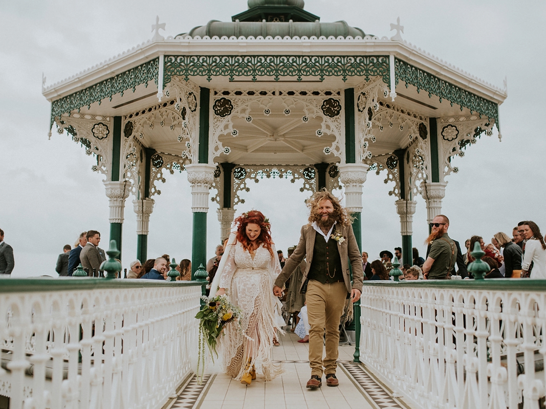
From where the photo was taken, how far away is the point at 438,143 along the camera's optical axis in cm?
1132

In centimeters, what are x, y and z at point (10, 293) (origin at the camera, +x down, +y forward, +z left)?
(32, 188, 95)

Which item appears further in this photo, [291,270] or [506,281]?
[291,270]

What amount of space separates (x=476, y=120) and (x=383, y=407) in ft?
27.4

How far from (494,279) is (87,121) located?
10.3m

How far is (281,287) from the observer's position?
5.32 meters

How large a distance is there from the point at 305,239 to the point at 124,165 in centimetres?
720

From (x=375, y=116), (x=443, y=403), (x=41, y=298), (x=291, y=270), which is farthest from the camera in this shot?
(x=375, y=116)

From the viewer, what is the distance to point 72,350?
2646mm

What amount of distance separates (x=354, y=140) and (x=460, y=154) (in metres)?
3.34

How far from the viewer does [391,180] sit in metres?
14.2

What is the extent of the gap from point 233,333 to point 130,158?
7.13 m

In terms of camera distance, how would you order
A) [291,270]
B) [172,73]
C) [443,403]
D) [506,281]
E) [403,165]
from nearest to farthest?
[506,281], [443,403], [291,270], [172,73], [403,165]

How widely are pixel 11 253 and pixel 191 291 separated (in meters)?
4.71

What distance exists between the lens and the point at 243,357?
5.48 metres

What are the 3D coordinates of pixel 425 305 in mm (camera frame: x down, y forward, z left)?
(834, 4248, -1258)

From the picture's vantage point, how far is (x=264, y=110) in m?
9.98

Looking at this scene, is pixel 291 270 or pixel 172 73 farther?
pixel 172 73

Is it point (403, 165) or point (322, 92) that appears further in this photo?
point (403, 165)

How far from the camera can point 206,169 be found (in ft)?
31.1

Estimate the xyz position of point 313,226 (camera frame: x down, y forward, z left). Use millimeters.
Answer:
(227, 5276, -413)

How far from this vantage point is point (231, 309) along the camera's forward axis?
5.26 m

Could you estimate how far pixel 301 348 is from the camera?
829 cm
